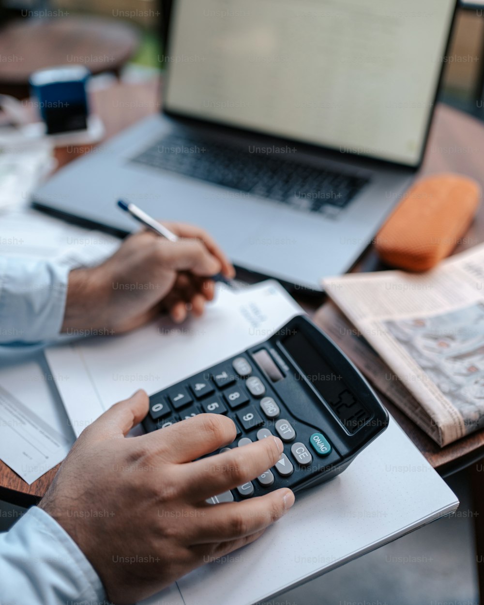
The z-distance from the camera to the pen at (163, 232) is 26 inches.
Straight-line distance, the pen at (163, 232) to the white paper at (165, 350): 4 inches.
